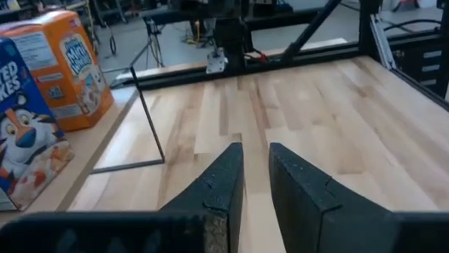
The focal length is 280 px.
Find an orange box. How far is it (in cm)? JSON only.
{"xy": [49, 38], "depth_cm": 27.5}
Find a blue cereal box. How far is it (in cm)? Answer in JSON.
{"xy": [13, 150], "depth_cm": 21.2}
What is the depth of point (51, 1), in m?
4.38
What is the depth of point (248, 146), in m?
0.49
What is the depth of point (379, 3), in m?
0.69
